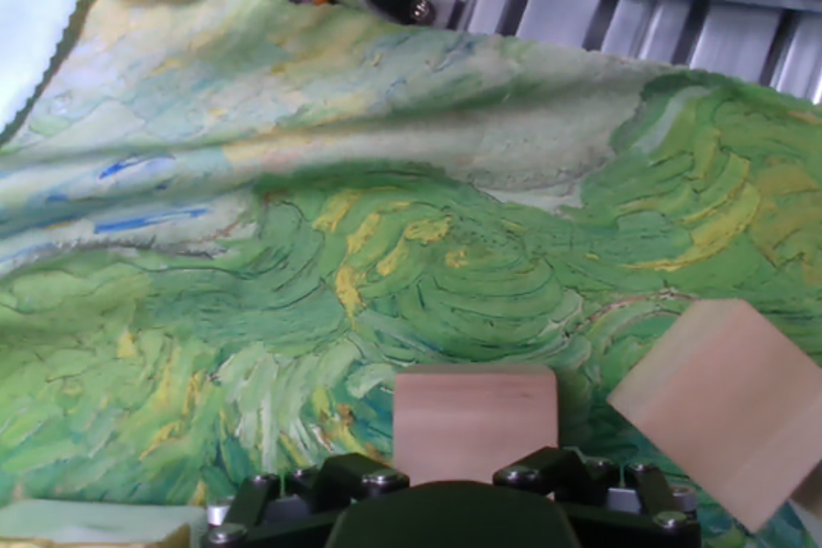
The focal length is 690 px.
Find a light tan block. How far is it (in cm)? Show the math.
Position in the image: (477, 423)
Edges: (393, 423), (557, 423)
Apparent size = 557 − 393 = 164 px
Real size ≈ 6.0 cm
Distance from the camera = focal length × real size ÷ apparent size = 690 × 6.0 ÷ 164 = 25.2 cm
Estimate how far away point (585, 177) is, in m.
0.308
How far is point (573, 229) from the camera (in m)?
0.311
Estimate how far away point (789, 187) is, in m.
0.307
